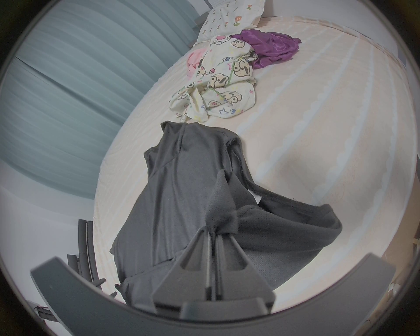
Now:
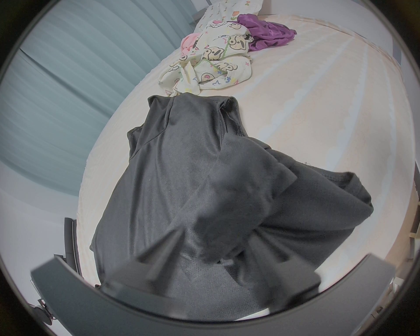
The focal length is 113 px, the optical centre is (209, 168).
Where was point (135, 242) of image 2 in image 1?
[157, 249]
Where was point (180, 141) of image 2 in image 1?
[193, 169]
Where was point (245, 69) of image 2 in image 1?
[249, 98]
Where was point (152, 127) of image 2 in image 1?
[167, 151]
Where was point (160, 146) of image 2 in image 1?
[176, 170]
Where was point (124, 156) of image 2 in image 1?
[142, 173]
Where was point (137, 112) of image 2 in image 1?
[150, 126]
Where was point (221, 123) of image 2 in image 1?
[227, 158]
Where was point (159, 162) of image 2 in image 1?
[176, 185]
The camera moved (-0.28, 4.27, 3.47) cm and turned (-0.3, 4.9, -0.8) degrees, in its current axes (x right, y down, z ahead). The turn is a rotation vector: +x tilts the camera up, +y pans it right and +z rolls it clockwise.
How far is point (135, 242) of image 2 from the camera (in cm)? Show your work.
Same point in image 1: (157, 249)
Lens distortion: too large to triangulate
Estimated depth ≈ 14.7 cm
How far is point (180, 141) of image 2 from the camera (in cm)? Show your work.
Same point in image 1: (193, 169)
Lens distortion: small
Without the rotation = (193, 169) rotated by (0.3, -4.9, 0.8) degrees = (183, 168)
Disparity in y = 168 - 141 = 27 px
Pixels from centre = 168 - 168 = 0 px
Depth = (focal length * move down - pixels from centre * move ahead) / disparity = (113 * 4.27 - 0 * 3.47) / 27 = (482.51 - 0) / 27 = 482.51 / 27 = 17.9 cm
